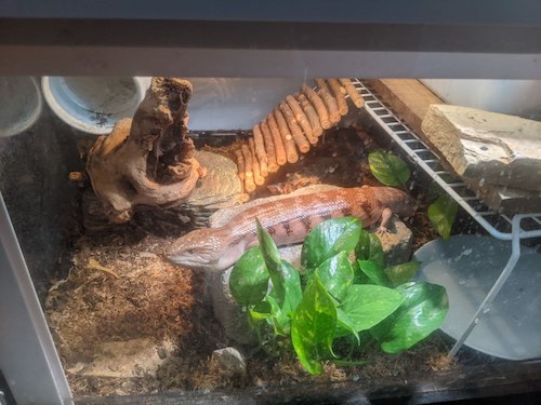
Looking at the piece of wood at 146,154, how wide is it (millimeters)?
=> Maybe 145 millimeters.
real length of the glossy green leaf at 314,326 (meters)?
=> Estimated 0.110 meters.
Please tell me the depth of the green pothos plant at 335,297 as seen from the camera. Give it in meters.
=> About 0.868 meters.
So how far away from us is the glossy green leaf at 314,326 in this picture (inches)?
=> The depth is 32.4 inches.
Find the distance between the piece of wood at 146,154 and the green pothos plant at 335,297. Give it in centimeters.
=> Approximately 33.5 centimeters.
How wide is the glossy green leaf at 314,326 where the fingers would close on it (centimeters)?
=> 5.1 centimeters
